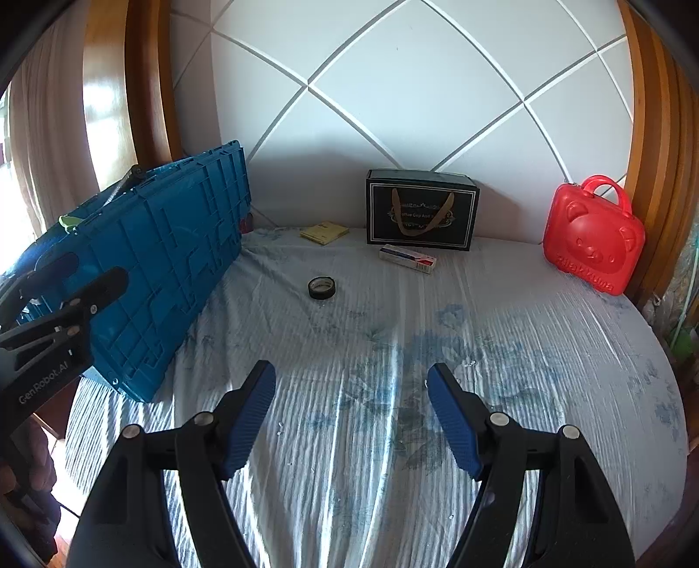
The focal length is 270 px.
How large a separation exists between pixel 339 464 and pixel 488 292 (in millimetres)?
456

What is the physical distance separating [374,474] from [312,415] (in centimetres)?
12.1

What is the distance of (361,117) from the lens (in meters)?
0.60

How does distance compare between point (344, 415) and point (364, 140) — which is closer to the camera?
point (344, 415)

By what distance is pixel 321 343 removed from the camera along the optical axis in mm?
448

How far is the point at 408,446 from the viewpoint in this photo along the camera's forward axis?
302 millimetres

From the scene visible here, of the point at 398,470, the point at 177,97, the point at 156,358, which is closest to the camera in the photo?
the point at 398,470

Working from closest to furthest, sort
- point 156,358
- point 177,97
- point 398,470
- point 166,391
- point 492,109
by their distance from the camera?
point 398,470
point 156,358
point 166,391
point 492,109
point 177,97

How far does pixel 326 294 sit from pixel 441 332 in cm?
23.4

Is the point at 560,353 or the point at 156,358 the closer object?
the point at 156,358

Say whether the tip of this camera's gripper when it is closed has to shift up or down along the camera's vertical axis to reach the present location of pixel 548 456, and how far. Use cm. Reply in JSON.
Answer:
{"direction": "down", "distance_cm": 1.7}

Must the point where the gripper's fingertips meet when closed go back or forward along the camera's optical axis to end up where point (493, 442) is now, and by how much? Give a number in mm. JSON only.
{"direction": "back", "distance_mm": 62}

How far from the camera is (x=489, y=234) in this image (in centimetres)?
74.8

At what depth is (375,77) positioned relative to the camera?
0.52m

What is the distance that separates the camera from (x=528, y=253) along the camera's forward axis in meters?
0.66

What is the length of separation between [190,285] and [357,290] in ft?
1.07

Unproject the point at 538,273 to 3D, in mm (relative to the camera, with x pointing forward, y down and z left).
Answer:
(582, -60, -499)

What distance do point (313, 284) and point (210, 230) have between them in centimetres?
24.0

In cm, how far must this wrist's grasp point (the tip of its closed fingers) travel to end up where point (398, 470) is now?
24.0

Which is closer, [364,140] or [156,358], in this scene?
[156,358]

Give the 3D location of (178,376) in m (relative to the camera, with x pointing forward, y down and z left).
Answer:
(0.387, 0.141, 0.302)

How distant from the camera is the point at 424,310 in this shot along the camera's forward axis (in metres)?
0.50

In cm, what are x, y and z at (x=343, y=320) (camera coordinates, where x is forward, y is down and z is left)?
(49.0, 4.4, 1.2)

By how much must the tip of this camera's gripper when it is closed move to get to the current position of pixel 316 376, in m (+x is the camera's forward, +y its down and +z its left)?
(0.267, 0.087, 0.053)

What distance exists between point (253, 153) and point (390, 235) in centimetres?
48.4

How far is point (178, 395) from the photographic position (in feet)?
1.17

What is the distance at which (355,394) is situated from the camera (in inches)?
14.57
